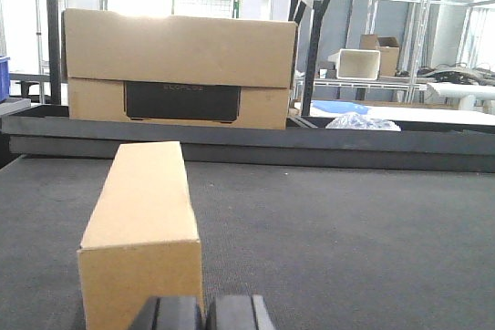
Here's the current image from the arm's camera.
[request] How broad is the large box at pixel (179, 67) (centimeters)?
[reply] 21.3cm
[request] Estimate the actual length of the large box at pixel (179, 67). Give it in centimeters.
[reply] 47.8cm
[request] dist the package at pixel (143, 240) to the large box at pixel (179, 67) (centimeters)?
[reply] 79.7cm
